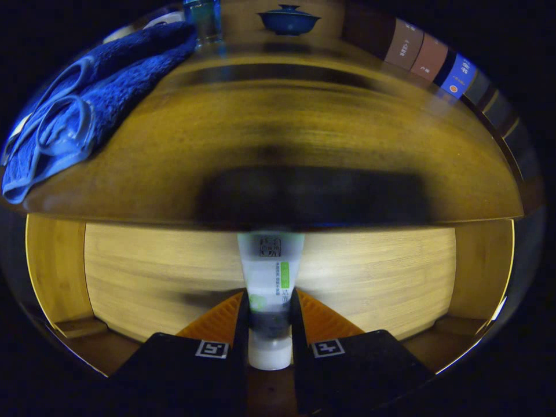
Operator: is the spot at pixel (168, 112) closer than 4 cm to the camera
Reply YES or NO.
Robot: NO
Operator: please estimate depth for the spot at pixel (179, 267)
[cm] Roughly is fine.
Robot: 15
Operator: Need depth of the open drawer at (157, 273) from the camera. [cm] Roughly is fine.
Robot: 14
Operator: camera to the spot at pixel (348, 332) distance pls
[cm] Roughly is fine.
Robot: 7
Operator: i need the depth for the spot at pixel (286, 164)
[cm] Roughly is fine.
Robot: 5
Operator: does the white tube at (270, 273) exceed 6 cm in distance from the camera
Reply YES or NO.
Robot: YES
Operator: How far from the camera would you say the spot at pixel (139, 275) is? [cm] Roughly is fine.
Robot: 14
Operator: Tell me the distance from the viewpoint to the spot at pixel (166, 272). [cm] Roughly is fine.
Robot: 14
